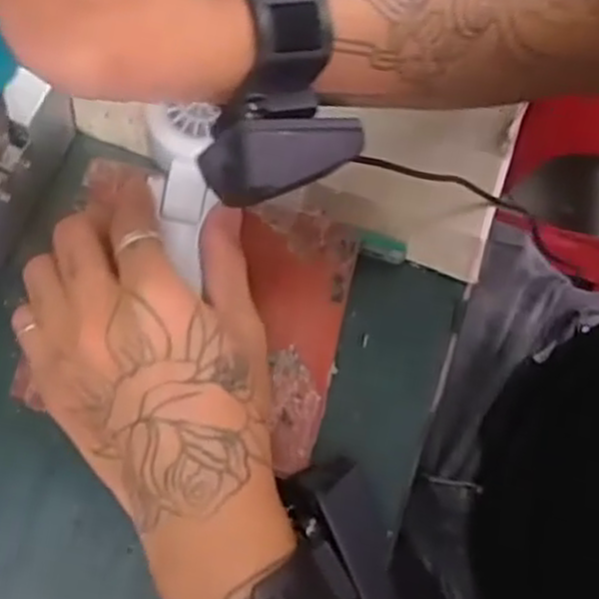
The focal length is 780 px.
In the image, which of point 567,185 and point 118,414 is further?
point 567,185

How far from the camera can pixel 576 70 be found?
1.257ft

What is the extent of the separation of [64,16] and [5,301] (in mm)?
221

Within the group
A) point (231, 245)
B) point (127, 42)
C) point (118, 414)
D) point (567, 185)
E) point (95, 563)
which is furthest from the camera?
point (567, 185)

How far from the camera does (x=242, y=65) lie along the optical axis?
29.4 cm

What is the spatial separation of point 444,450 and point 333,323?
0.215 meters

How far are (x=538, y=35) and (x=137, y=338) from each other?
0.217 meters

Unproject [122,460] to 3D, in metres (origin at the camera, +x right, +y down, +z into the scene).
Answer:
(-0.072, 0.064, 0.314)

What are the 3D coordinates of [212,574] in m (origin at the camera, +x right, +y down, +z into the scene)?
(-0.035, 0.103, 0.305)

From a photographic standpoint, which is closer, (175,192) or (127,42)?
(127,42)

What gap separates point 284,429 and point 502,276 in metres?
0.288

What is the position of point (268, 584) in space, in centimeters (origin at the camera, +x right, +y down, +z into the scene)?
(-1.4, 10.3, 29.9)

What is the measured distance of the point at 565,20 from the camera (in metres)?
0.354

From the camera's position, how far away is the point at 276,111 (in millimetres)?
308

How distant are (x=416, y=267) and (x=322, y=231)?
0.217 ft

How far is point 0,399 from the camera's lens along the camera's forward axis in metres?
0.391

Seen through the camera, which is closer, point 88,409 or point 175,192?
point 88,409

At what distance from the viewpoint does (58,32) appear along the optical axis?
22.1cm

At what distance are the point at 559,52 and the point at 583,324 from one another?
26.9 centimetres

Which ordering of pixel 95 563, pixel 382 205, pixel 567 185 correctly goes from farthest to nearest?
pixel 567 185 > pixel 382 205 > pixel 95 563

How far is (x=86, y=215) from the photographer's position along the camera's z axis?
0.330 meters

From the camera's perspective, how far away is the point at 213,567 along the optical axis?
0.306 meters

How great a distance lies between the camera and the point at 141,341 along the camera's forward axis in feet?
0.969
